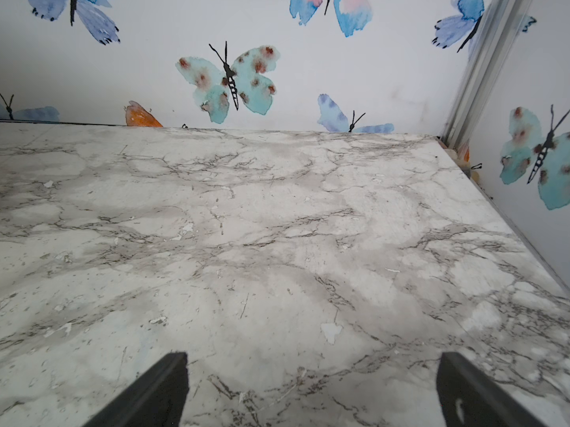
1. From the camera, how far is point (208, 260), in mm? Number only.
240
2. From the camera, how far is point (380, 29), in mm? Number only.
375
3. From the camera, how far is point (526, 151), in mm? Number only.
329
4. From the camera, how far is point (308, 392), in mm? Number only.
165
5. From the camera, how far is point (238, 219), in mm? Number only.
280
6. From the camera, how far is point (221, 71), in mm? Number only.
414
